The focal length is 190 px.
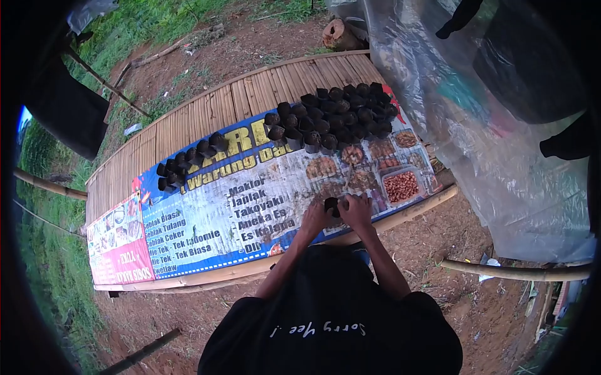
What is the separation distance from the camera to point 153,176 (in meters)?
0.722

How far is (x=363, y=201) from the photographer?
22.30 inches

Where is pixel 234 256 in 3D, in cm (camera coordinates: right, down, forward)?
(-27.5, 25.4, 65.6)

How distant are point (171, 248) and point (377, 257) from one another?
0.816 m

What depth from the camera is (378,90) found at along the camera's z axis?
27.72 inches

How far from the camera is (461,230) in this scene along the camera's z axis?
1.363m

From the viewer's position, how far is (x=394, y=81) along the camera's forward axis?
0.853 meters

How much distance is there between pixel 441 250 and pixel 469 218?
19.72 inches

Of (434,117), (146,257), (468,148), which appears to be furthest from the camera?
(434,117)

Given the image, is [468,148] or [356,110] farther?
[468,148]

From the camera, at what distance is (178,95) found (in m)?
2.002

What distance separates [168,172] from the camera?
673 mm

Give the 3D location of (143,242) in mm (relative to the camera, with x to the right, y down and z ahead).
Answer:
(-826, 267, 668)

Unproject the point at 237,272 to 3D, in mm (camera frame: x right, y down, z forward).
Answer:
(-266, 318, 643)

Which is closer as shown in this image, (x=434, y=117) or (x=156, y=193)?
(x=156, y=193)

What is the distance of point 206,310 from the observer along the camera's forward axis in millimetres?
1319

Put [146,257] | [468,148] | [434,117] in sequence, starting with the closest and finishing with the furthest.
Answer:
[146,257]
[468,148]
[434,117]

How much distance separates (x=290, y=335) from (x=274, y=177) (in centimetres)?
55.9

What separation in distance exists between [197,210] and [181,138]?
0.386 meters

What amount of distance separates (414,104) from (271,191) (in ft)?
2.982

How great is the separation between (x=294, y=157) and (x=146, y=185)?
30.49 inches

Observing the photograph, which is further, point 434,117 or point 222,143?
point 434,117

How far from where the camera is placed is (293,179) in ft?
2.293
